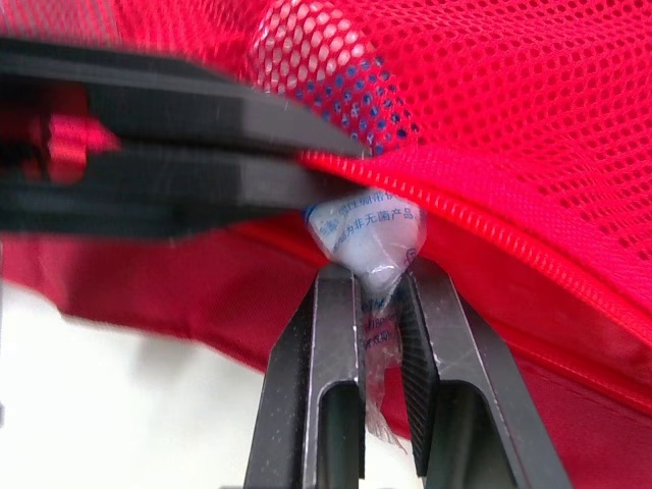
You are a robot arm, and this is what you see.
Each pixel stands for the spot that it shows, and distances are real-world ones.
point-to-point distance point (x=500, y=439)–point (x=371, y=289): 3.4 cm
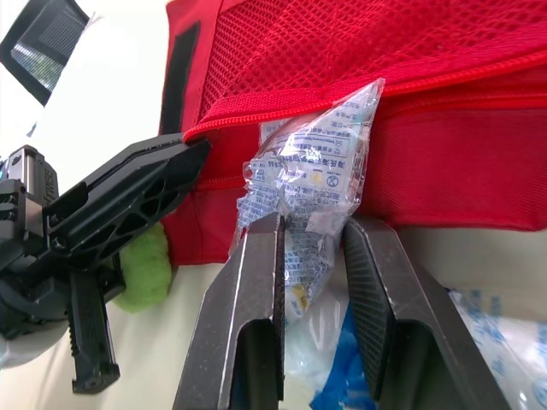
point-to-point distance point (x=313, y=344)–point (x=180, y=333): 8.3 cm
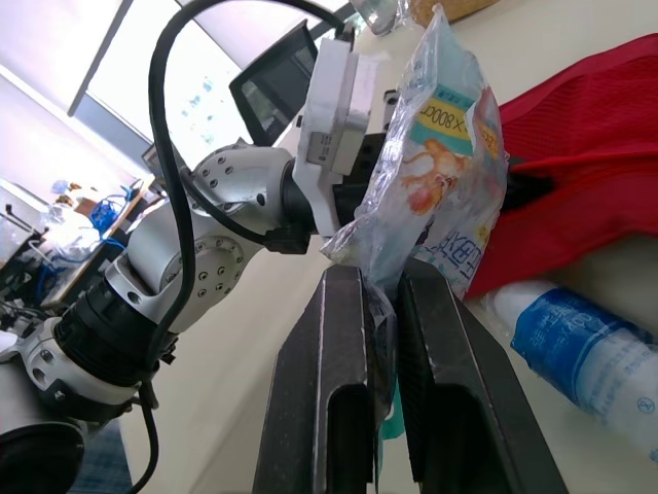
point-to-point distance point (x=415, y=161)–point (x=459, y=165): 1.1 cm
